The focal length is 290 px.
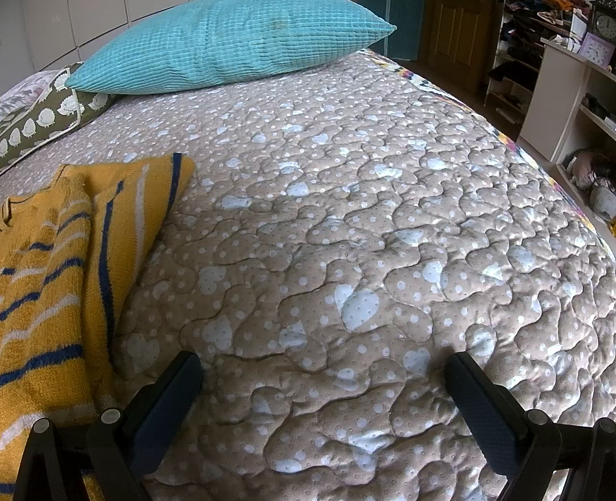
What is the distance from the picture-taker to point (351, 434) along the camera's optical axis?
7.9 centimetres

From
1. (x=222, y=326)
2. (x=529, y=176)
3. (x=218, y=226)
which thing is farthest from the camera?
(x=529, y=176)

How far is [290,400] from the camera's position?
3.44 inches

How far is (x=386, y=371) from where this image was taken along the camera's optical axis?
92mm

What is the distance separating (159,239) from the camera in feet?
0.458

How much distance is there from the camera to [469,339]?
94 mm

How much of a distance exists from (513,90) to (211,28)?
1964 mm

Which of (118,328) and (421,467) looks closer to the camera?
(421,467)

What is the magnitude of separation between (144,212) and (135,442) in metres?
0.104

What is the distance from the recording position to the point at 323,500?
0.065 m

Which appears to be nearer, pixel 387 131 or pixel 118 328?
pixel 118 328

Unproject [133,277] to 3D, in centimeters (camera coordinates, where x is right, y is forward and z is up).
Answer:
(-7.6, 11.0, -1.0)

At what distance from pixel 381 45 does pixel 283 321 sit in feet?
8.818

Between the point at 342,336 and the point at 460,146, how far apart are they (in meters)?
0.170

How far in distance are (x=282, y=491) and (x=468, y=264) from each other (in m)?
0.116

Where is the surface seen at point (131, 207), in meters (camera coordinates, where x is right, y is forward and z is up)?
(-0.087, 0.124, 0.022)

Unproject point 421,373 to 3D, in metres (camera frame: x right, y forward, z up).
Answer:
(0.040, 0.090, -0.043)

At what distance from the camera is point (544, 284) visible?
104 millimetres

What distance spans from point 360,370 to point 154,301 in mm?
91

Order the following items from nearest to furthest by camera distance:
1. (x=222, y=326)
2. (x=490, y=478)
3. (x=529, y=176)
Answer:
(x=490, y=478)
(x=222, y=326)
(x=529, y=176)

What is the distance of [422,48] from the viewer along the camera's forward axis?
199.4 centimetres

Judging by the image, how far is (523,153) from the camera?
0.639 ft
